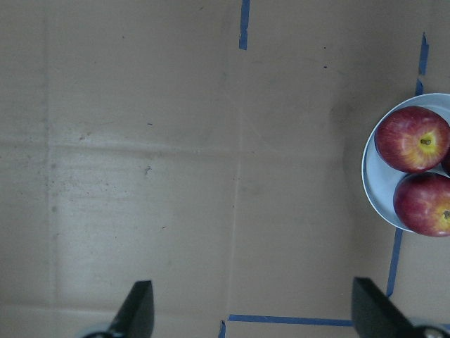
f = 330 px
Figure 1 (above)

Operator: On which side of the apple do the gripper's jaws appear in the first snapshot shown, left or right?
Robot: left
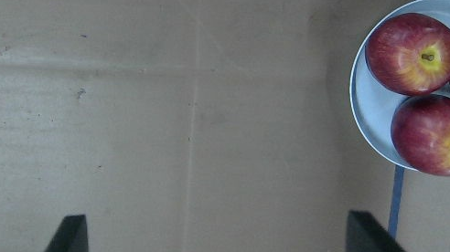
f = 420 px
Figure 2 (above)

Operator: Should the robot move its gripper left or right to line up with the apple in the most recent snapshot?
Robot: right
